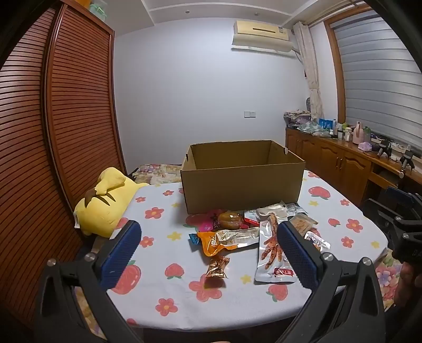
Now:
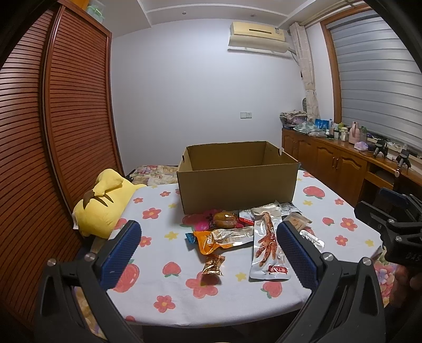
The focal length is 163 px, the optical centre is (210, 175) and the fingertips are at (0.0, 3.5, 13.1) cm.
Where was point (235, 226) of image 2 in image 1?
[240, 227]
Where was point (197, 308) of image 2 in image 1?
[200, 312]
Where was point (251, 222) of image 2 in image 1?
[257, 222]
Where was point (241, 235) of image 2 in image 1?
[247, 236]
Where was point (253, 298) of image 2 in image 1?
[258, 301]
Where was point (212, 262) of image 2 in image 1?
[216, 264]
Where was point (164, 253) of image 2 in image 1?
[166, 254]
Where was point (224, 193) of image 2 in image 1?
[229, 193]
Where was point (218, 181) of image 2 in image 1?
[223, 180]
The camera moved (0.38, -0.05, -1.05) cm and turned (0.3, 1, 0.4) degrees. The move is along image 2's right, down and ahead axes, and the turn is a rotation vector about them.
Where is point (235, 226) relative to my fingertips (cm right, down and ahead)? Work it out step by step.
Match in image 1: (240, 227)
Lens distortion: small
Corrected for the turn = (240, 227) rotated by (-0.3, -1, -0.4) degrees = (237, 228)
Shift in x = 237 − 235 = 2 px, too small to triangulate
Depth ≈ 33.1 cm
Right of the camera ≈ 5.4 cm
Down from the camera ≈ 11.0 cm
From the fingertips = (right, down, depth) − fingertips = (5.4, 11.0, 33.1) − (0.0, 3.5, 13.1) = (5.4, 7.5, 20.0) cm
Would the fingertips close on that exact spot? no
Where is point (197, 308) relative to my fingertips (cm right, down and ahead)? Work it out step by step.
Match in image 1: (200, 312)
Lens distortion: too large to triangulate
Depth ≈ 18.3 cm
Right of the camera ≈ -1.9 cm
Down from the camera ≈ 20.3 cm
From the fingertips = (right, down, depth) − fingertips = (-1.9, 20.3, 18.3) − (0.0, 3.5, 13.1) = (-1.9, 16.8, 5.2) cm
Would the fingertips close on that exact spot? no
